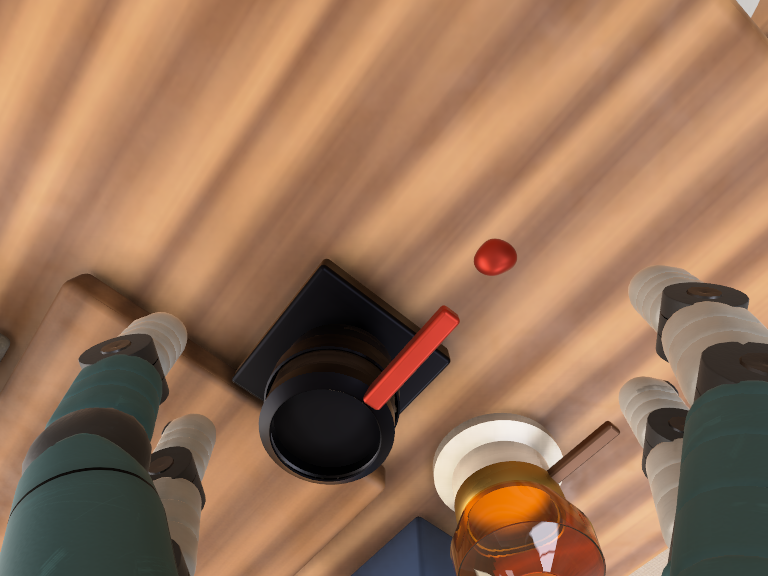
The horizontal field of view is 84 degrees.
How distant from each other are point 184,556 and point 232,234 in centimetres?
19.0

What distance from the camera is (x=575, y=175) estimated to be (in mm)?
240

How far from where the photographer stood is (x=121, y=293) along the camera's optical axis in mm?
269

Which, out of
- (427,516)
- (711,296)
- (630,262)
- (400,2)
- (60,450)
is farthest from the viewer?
(427,516)

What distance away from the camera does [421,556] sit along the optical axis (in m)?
0.294

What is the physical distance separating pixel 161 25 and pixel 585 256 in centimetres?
26.5

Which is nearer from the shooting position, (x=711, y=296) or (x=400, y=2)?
(x=711, y=296)

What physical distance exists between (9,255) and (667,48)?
39.1cm

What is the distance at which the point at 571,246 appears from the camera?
25.4 cm

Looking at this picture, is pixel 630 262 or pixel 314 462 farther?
pixel 630 262

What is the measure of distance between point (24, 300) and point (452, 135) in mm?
285

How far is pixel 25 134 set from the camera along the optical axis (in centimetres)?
23.7

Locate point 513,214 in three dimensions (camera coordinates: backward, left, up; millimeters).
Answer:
(-248, -75, 43)

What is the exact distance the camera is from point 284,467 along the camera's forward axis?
217 millimetres

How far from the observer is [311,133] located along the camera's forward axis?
9.24 inches

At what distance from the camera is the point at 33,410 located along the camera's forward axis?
0.274 m

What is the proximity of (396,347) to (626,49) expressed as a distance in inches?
7.91

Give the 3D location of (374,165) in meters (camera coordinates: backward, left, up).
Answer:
(-0.240, 0.005, 0.069)

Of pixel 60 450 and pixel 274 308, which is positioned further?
pixel 274 308

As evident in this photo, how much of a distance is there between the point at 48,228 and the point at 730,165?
1.298 ft

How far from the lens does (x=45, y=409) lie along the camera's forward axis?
273 millimetres

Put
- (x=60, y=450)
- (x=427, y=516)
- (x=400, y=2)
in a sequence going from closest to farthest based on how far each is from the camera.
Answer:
(x=60, y=450), (x=400, y=2), (x=427, y=516)

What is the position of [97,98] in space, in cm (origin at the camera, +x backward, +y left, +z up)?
(-23.0, 15.5, 10.3)
